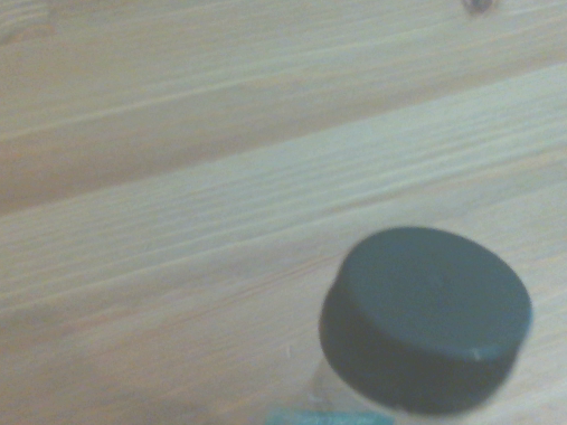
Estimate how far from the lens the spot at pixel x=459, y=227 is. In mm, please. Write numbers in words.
Three hundred thirty-three millimetres.
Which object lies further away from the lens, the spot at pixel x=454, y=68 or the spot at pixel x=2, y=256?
The spot at pixel x=454, y=68.
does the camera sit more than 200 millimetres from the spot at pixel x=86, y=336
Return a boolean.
True
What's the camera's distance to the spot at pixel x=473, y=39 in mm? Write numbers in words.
Three hundred sixty-five millimetres.
